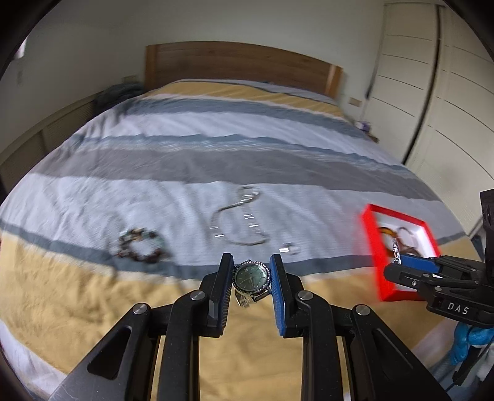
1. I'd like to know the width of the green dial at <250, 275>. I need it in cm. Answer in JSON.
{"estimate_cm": 1.9}
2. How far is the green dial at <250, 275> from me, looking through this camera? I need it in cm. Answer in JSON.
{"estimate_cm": 10.5}
